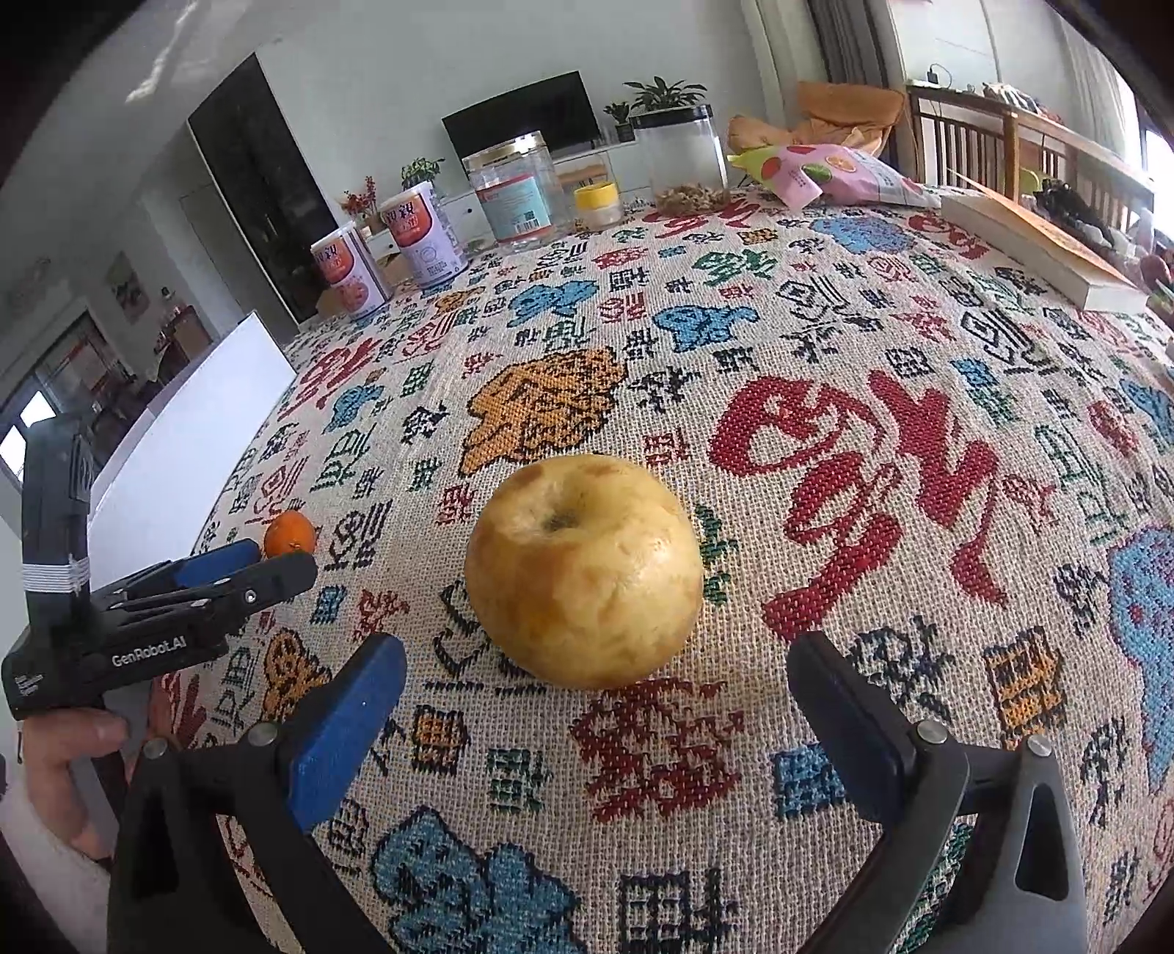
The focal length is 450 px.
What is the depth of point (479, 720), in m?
0.129
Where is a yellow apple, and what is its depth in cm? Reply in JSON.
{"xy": [584, 569], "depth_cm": 9.3}
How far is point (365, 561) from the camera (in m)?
0.190
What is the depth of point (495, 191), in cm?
37.4
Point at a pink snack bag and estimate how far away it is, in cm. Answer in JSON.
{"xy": [830, 173], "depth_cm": 29.3}
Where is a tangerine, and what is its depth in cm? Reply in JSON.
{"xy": [288, 534], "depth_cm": 19.4}
